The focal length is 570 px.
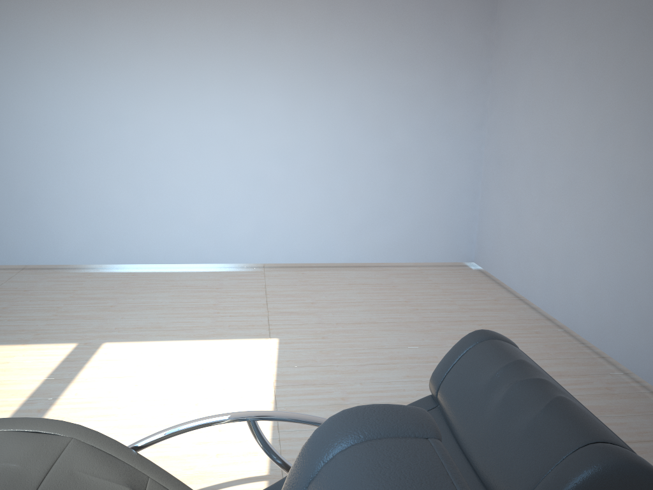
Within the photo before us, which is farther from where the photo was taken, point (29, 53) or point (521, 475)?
point (29, 53)

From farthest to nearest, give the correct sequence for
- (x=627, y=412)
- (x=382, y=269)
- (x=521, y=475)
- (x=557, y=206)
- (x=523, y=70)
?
(x=382, y=269) > (x=523, y=70) > (x=557, y=206) > (x=627, y=412) > (x=521, y=475)

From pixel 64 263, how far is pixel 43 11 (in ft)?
7.78

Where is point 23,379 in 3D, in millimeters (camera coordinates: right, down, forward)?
(-1822, 810, 3397)

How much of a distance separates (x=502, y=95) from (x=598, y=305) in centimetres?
244

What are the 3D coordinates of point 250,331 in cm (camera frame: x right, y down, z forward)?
(-57, 65, 424)

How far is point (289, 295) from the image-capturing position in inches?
200

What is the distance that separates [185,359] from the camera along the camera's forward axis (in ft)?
12.3

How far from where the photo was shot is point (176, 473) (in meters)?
2.58

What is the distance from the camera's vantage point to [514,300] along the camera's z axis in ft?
16.8

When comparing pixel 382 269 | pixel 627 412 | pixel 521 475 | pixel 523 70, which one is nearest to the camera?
pixel 521 475

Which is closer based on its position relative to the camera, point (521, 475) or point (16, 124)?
point (521, 475)

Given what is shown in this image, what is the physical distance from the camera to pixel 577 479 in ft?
3.83

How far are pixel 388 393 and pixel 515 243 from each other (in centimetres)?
252

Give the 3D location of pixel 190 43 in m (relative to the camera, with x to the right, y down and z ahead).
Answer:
(-1.28, -1.90, 5.35)

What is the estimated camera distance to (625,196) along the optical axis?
147 inches

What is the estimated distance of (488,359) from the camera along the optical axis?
1677mm

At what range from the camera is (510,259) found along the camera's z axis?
5373 mm

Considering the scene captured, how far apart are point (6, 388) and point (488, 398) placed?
2.92 m

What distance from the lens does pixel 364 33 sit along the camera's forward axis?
5.53 meters

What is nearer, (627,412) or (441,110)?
(627,412)

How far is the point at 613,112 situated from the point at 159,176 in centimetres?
401

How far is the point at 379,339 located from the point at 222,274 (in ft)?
6.89
